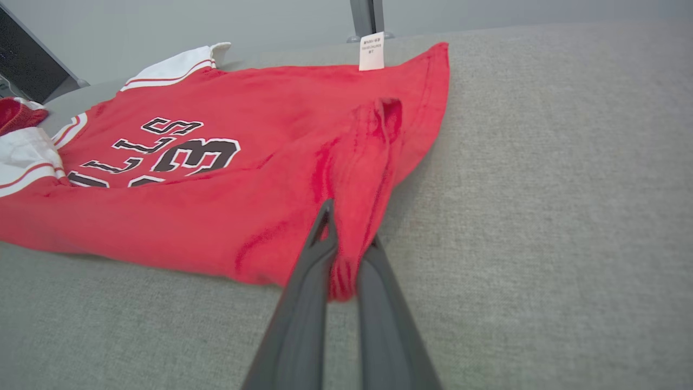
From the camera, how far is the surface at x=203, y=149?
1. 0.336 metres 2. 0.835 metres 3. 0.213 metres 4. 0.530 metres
3
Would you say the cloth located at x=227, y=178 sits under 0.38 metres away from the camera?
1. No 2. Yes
2
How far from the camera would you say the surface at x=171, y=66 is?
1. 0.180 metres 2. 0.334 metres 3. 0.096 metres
2
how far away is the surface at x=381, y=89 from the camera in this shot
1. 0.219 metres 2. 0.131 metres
1
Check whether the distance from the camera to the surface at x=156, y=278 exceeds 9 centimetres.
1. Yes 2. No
1
